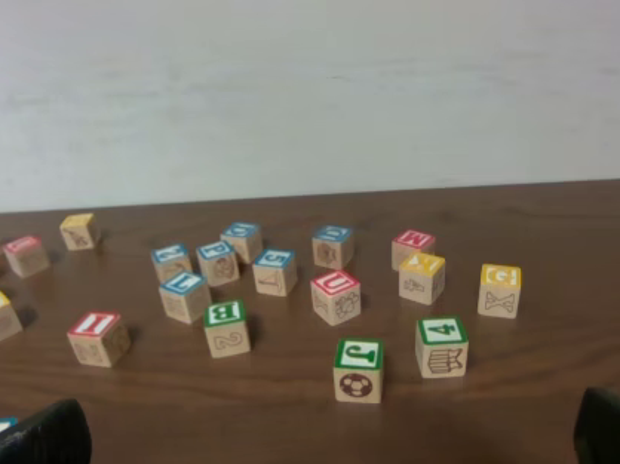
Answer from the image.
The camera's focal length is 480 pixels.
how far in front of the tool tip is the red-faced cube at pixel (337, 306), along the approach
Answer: approx. 26.7 cm
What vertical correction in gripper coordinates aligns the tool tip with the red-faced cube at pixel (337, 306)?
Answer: 12.0 cm down
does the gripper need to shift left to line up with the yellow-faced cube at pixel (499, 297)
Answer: no
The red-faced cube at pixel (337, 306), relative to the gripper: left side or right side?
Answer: right
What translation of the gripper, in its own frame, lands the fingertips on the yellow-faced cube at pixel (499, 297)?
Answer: 13.8 cm to the right, then 10.9 cm down, then 26.3 cm forward
